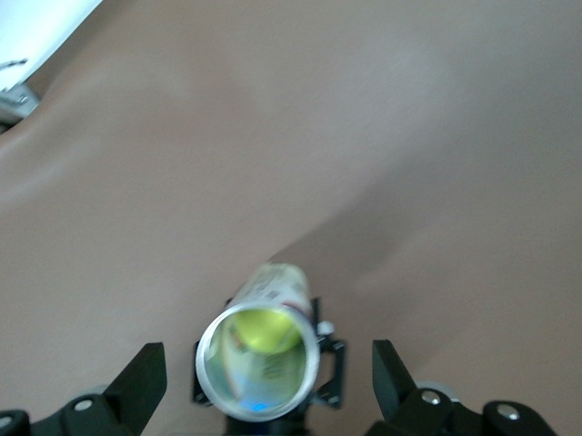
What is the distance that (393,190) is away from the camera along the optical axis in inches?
16.76

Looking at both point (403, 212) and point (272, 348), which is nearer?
point (272, 348)

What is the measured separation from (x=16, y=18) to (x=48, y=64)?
0.164ft

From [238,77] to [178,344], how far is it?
1.109ft

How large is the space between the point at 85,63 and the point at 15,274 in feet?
0.912

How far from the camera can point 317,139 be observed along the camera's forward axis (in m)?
0.426

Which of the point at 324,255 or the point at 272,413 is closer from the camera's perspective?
the point at 272,413

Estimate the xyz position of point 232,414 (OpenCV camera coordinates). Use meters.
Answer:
(-0.039, 0.124, 0.222)

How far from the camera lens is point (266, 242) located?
0.431 m

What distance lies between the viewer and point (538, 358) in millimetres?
427

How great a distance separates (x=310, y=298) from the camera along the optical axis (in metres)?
0.426

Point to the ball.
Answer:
(262, 331)

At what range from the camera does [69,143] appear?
1.413 ft

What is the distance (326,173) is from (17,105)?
0.383 metres

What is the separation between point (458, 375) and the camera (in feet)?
1.410

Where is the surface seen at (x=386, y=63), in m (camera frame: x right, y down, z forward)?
(0.113, -0.189, 0.422)

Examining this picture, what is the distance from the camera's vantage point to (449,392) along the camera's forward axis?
42.9 cm

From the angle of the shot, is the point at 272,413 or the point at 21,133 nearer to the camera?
the point at 272,413
